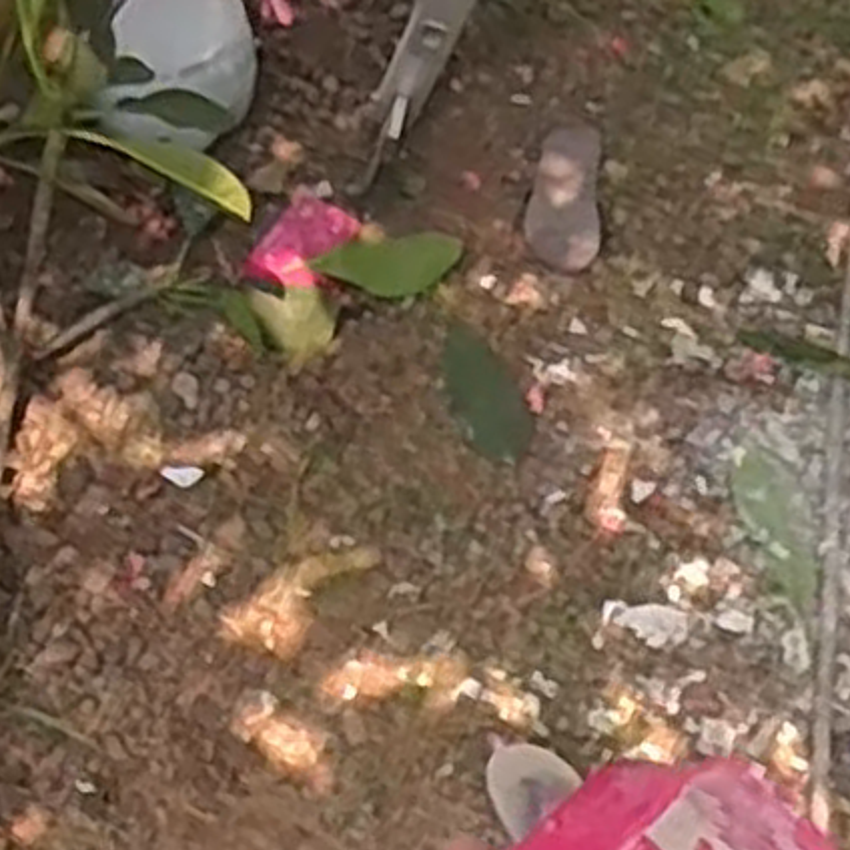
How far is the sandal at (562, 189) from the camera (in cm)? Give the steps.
Endpoints: (562, 126), (562, 272)
Actual span ≈ 19.6 cm
Span in pixels = 272 - 126 = 146 px
Focal length ≈ 1390 px
Depth = focal length * actual span / span in pixels = 1390 * 19.6 / 146 = 186.6 cm
